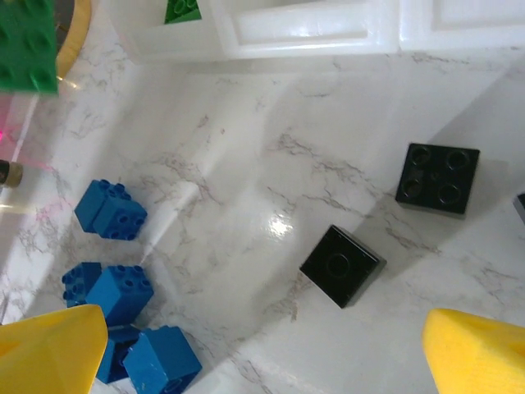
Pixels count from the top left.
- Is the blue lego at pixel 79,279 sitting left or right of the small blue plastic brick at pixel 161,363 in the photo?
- Left
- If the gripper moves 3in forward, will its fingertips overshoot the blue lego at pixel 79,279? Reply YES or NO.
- NO
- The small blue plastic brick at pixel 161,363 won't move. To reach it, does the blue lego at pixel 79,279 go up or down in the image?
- Down
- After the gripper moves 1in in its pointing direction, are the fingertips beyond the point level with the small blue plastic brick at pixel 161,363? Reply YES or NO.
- NO
